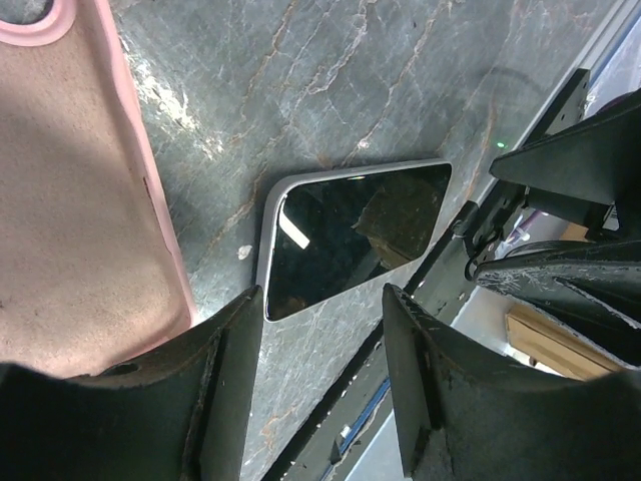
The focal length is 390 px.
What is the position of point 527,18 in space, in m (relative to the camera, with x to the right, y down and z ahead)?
(0.132, -0.147, 0.254)

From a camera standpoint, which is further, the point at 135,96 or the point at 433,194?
the point at 433,194

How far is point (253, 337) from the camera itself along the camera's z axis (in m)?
0.127

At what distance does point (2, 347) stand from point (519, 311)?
0.576 m

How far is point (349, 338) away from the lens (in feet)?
0.883

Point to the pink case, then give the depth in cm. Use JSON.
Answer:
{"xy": [81, 199], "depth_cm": 11.3}

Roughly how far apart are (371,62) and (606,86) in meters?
0.403

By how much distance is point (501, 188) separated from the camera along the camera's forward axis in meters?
0.333

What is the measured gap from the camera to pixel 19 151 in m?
0.099

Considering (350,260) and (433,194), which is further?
(433,194)

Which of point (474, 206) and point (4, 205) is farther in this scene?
point (474, 206)

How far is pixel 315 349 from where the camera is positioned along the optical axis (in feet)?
0.801

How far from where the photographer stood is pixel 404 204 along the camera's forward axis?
22.6 cm

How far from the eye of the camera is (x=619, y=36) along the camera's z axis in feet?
1.316

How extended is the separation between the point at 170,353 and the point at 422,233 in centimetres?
20.5

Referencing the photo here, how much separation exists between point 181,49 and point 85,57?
2.7 centimetres

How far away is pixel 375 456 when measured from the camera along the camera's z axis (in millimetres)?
416

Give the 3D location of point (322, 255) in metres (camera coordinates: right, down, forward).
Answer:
(-0.002, 0.006, 0.191)
